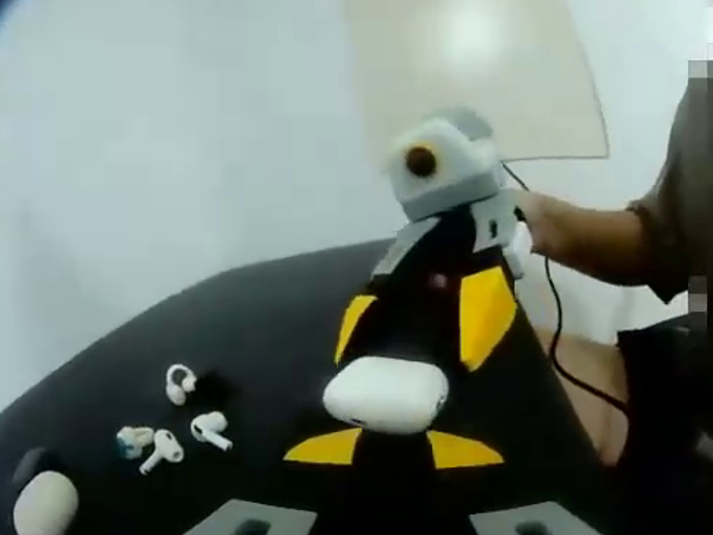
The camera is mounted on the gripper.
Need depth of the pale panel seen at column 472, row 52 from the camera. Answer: 56.0 centimetres
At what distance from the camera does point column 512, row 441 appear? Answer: 10.2 centimetres
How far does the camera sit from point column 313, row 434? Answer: 13.9 centimetres
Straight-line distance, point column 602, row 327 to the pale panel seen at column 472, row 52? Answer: 78.3 centimetres
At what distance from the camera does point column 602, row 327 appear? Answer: 63.7 centimetres
